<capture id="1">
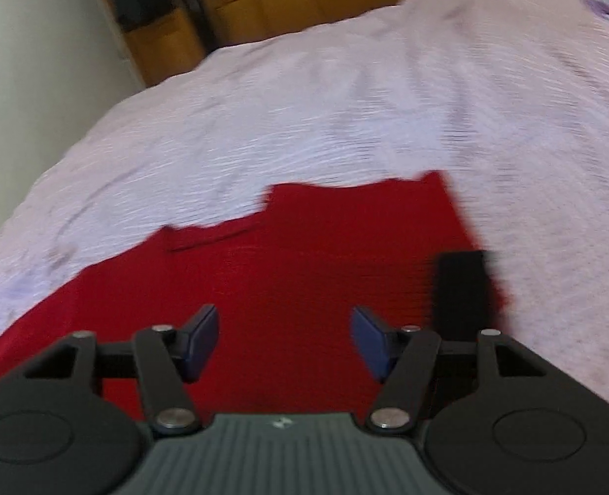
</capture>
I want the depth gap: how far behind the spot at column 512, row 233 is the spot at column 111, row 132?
The spot at column 111, row 132 sits 77.8 centimeters further back.

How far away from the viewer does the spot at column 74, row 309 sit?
It's about 35.0 centimeters away.

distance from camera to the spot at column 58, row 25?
I'd estimate 221.2 centimeters.

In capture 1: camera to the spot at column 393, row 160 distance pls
The depth is 36.8 centimeters.

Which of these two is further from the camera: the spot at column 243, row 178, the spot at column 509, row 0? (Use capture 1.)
The spot at column 509, row 0 lies farther out.

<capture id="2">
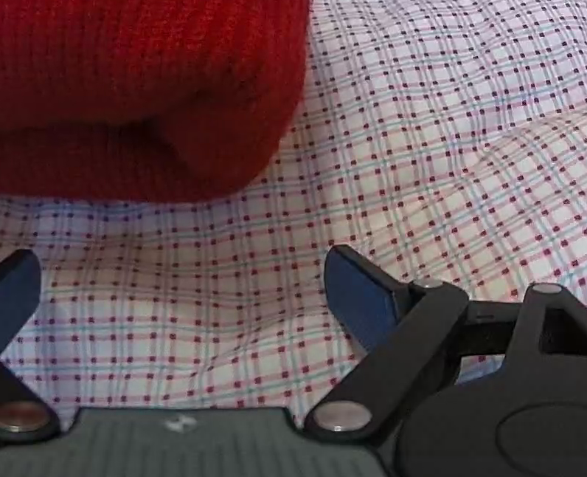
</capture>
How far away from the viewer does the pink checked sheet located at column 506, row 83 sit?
Maybe 19.4 centimeters.

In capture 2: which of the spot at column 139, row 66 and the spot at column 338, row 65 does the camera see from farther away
The spot at column 338, row 65 is the farther one.

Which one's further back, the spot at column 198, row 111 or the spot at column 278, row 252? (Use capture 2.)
I'd go with the spot at column 278, row 252.

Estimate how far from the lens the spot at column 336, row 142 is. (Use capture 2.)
Roughly 18.3 centimeters.

